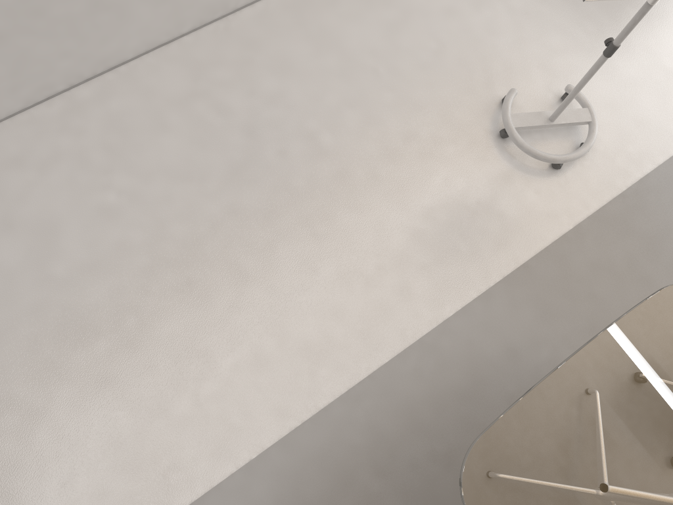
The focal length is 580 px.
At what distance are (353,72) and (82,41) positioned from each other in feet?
4.62

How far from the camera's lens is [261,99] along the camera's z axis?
3171mm

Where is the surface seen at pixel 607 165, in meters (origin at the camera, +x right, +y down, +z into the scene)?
(1.53, -0.49, 3.28)

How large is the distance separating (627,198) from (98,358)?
2848 millimetres

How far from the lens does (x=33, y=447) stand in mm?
2485

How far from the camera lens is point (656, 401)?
211 centimetres

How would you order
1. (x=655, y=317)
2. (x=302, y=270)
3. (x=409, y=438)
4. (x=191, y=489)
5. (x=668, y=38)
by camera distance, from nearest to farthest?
(x=655, y=317)
(x=191, y=489)
(x=409, y=438)
(x=302, y=270)
(x=668, y=38)

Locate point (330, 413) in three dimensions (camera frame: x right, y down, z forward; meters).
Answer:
(-0.03, 0.73, 2.66)

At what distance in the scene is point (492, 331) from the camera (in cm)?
288

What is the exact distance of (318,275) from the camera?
2879mm

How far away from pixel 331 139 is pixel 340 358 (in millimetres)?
1174

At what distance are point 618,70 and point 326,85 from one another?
1.79m

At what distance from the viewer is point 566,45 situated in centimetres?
353

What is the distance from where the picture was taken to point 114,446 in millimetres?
2522

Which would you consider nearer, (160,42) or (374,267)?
(374,267)

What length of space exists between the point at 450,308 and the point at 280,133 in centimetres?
127

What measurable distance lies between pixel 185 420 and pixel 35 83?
1813mm

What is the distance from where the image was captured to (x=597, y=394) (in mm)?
2090

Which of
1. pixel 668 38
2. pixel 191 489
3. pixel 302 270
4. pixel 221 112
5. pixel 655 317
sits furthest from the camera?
pixel 668 38

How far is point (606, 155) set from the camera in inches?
130

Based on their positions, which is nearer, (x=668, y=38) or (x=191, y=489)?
(x=191, y=489)

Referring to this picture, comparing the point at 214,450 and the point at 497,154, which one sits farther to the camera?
the point at 497,154

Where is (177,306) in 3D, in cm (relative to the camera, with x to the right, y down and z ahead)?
(-75, 26, 275)
